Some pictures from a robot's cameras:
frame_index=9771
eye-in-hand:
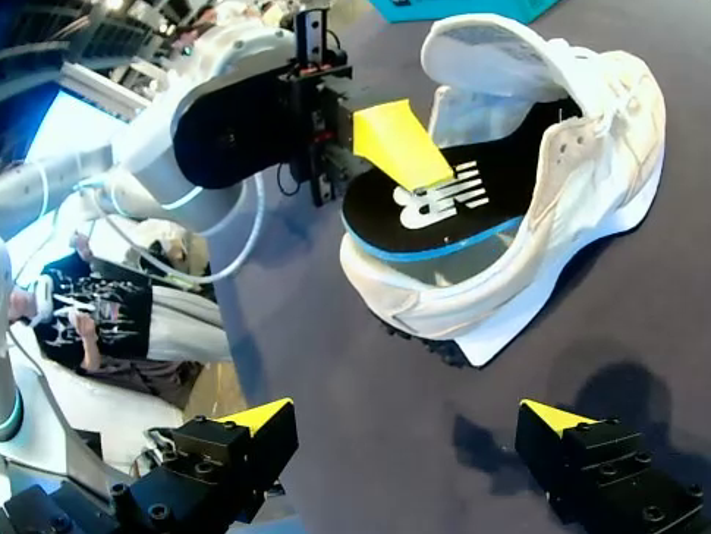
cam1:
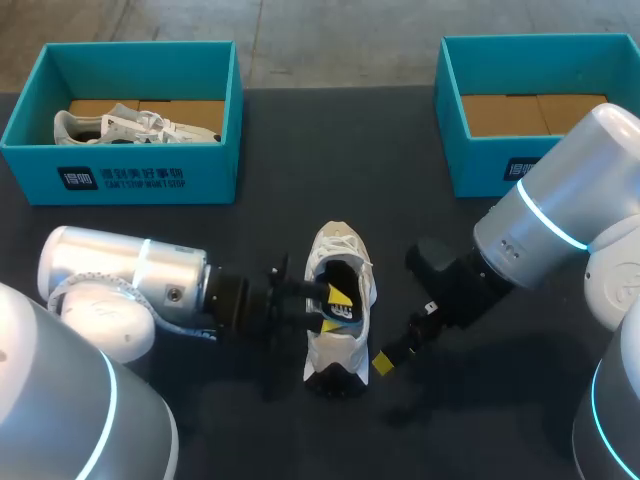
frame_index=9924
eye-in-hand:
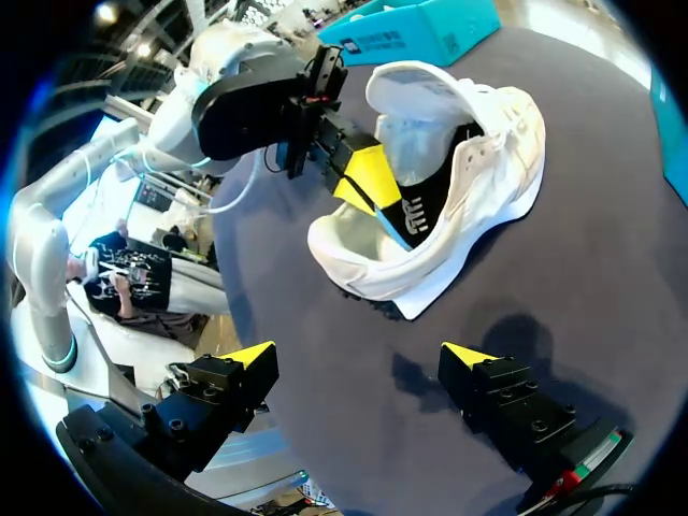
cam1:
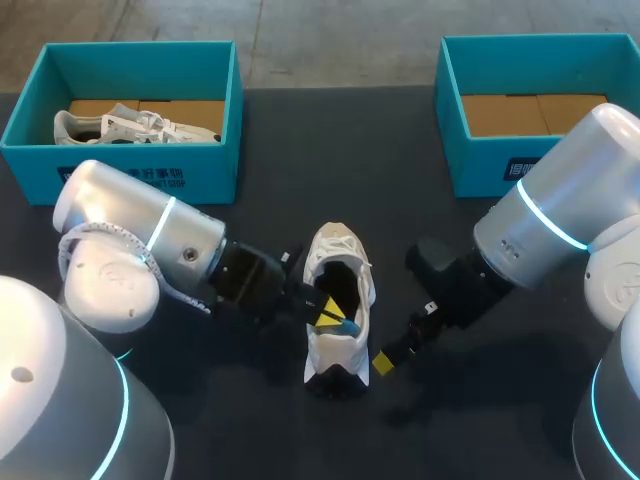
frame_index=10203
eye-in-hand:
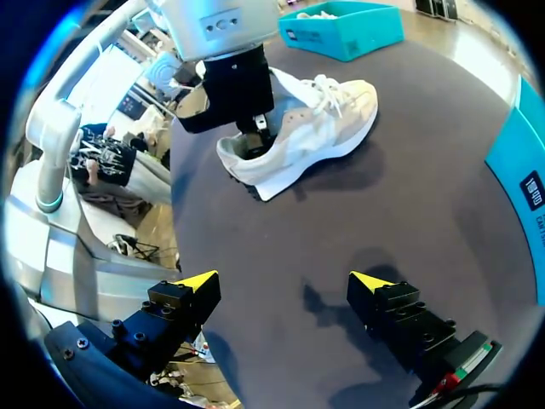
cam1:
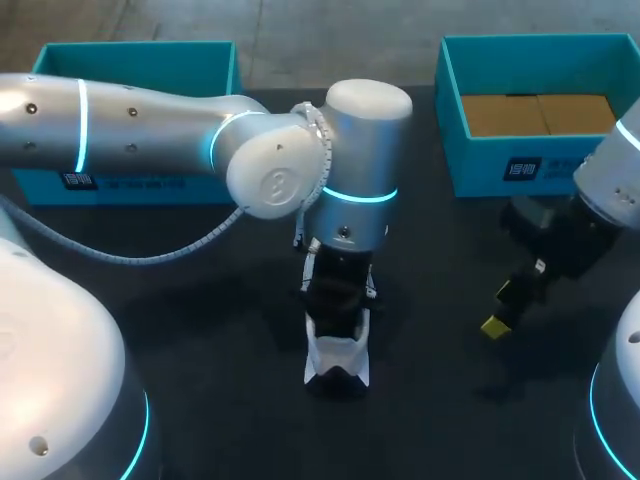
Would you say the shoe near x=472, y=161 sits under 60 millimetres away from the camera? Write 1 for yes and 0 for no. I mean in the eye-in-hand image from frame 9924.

0

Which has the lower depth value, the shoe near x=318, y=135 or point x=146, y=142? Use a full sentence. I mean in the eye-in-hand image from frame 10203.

Of the two, the shoe near x=318, y=135 and point x=146, y=142, the one nearest the camera is the shoe near x=318, y=135.

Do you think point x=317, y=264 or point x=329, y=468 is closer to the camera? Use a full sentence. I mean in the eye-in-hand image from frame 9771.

Between point x=317, y=264 and point x=329, y=468, the one closer to the camera is point x=329, y=468.

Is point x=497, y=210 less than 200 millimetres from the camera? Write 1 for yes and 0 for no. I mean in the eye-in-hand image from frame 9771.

1

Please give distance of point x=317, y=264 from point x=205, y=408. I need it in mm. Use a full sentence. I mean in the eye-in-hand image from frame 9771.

The distance separating point x=317, y=264 and point x=205, y=408 is roughly 2476 millimetres.

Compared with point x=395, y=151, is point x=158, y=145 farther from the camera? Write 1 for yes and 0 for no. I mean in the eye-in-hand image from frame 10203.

1

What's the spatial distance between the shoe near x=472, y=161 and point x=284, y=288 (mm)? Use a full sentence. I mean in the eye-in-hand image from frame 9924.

In the real scene, the shoe near x=472, y=161 and point x=284, y=288 are separated by 298 millimetres, point to point.

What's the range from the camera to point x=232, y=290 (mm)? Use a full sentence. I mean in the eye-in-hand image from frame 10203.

The depth of point x=232, y=290 is 288 millimetres.

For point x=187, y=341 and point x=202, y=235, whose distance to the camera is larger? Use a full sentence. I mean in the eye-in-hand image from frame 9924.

Checking point x=187, y=341 against point x=202, y=235, the farther from the camera turns out to be point x=202, y=235.

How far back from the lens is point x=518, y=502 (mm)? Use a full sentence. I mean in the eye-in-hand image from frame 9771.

From where the picture was taken, point x=518, y=502 is about 141 millimetres away.

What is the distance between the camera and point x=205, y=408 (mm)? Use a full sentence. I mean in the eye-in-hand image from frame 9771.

Looking through the camera, point x=205, y=408 is about 2171 millimetres away.

